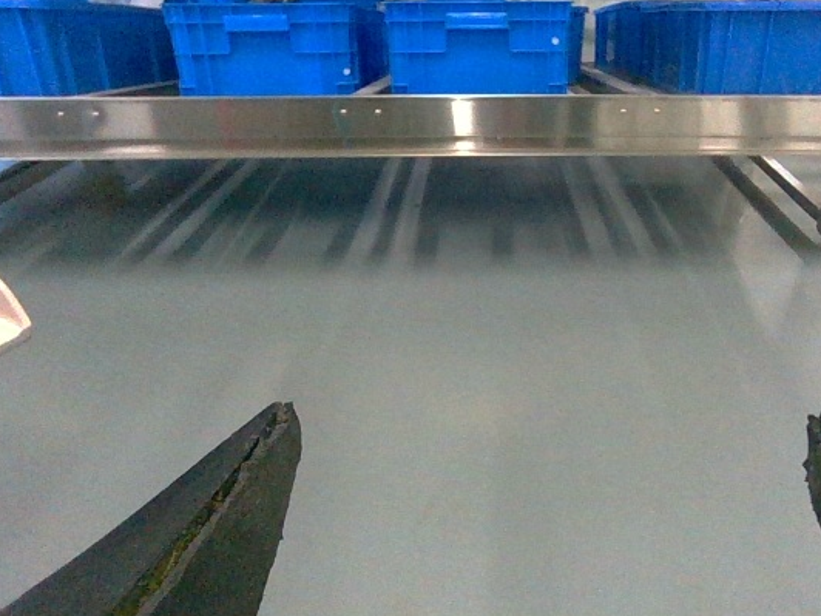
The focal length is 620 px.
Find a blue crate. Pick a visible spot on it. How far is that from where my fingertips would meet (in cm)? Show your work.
Where the fingertips would meet: at (544, 425), depth ~ 10.1 cm
Blue crate: at (448, 45), depth ~ 104.1 cm
Ahead = object depth - fingertip depth = 104.1 - 10.1 = 94.0 cm
Right of the fingertips ~ -7.8 cm
Down from the fingertips ~ -42.8 cm
Distance = sqrt(ahead**2 + right**2 + down**2) = sqrt(94.0**2 + (-7.8)**2 + (-42.8)**2) = 103.6 cm
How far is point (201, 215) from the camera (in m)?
1.54
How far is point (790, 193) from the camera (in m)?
1.48
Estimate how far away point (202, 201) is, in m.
1.61
